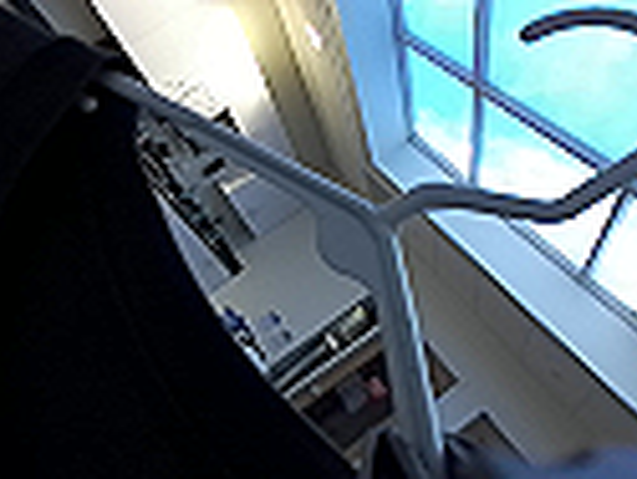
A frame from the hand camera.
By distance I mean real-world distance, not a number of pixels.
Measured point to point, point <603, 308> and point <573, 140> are 4.6 feet apart.
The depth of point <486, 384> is 13.5 feet.
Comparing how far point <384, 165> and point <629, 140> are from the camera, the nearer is point <629, 140>.
